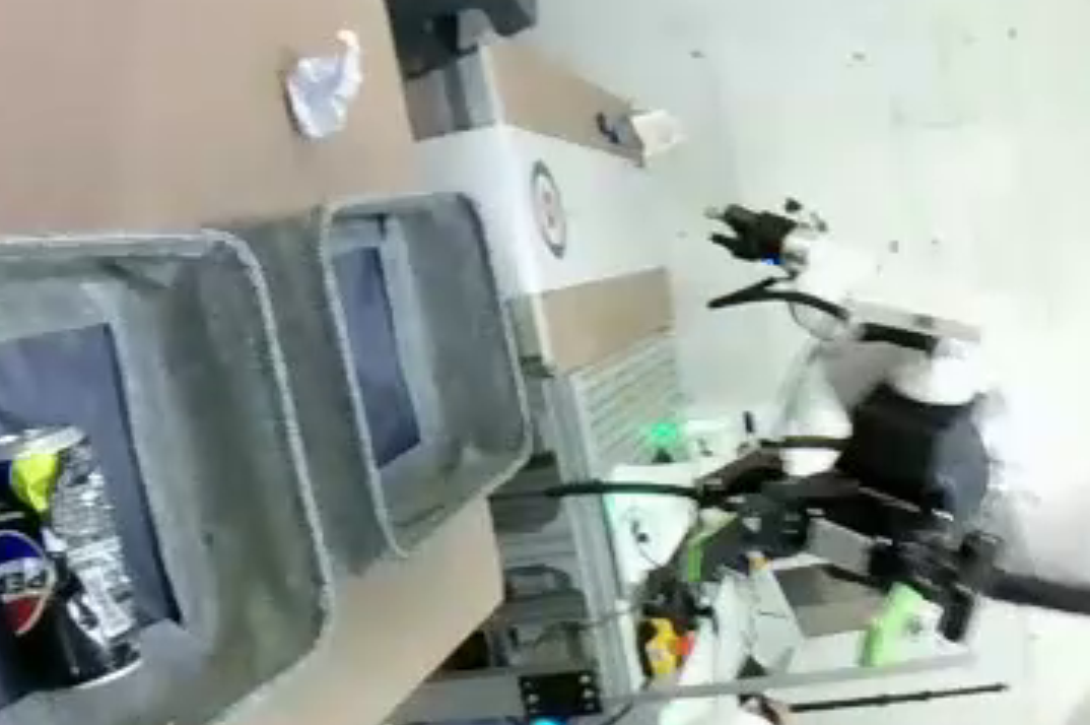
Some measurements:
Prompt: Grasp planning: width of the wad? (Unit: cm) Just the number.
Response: 5.5

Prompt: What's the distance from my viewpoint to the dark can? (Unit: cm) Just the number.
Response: 44.9

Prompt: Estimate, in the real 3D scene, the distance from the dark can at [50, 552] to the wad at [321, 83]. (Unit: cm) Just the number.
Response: 45.2

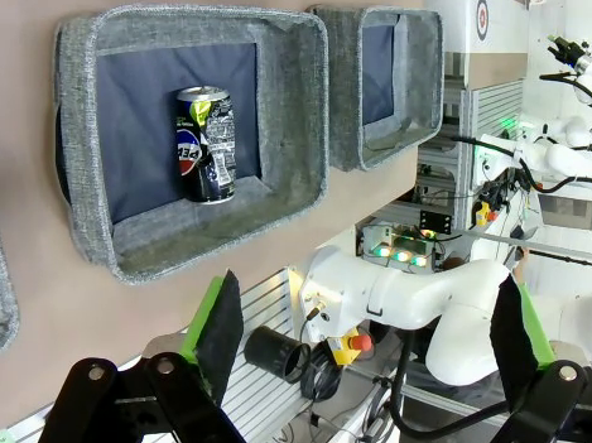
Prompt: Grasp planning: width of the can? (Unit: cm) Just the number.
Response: 5.9

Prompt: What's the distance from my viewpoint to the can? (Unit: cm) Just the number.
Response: 43.2

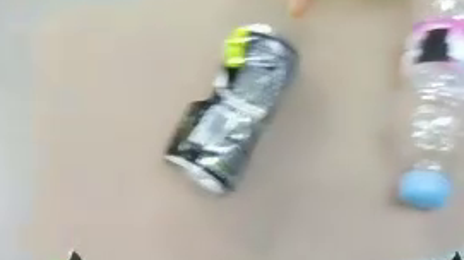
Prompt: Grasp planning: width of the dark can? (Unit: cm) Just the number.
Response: 4.3

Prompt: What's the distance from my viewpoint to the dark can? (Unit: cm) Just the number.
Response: 40.5

